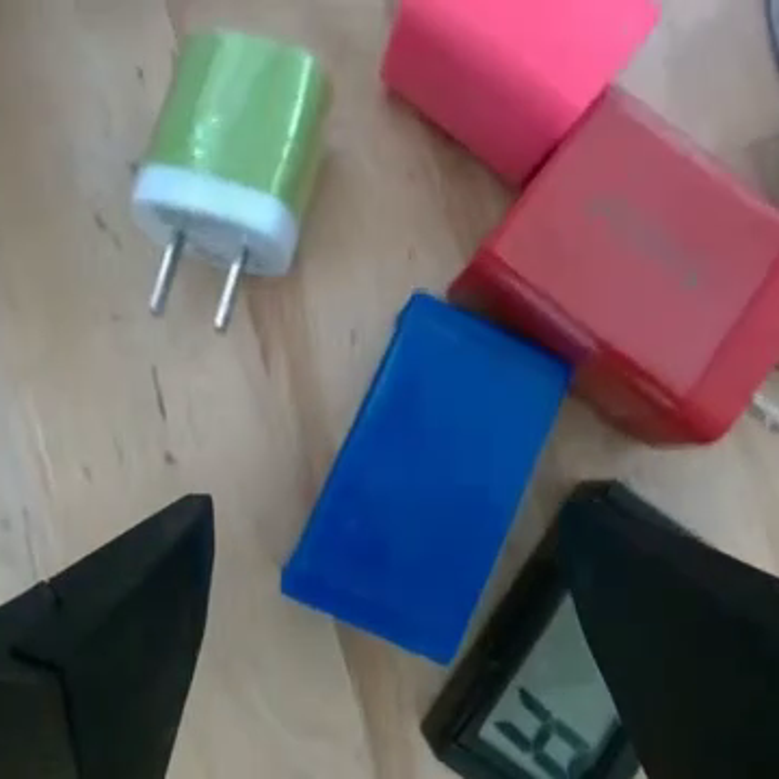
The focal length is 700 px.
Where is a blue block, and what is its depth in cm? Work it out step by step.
Location: (423, 477)
Edges: (362, 628), (497, 328)
Span in pixels = sqrt((497 - 362)^2 + (628 - 328)^2) = 329 px
Real span ≈ 6.1 cm
Distance = focal length * real span / span in pixels = 700 * 6.1 / 329 = 13.0 cm
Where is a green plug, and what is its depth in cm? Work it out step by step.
Location: (236, 148)
Edges: (142, 159), (308, 201)
Span in pixels = sqrt((308 - 142)^2 + (201 - 159)^2) = 171 px
Real span ≈ 3.0 cm
Distance = focal length * real span / span in pixels = 700 * 3.0 / 171 = 12.3 cm
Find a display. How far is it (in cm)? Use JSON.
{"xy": [533, 725], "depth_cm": 12.9}
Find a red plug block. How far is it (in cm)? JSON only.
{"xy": [652, 258], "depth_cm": 12.6}
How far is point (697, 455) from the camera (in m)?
0.152
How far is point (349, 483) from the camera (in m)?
0.130
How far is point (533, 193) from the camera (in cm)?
12.7
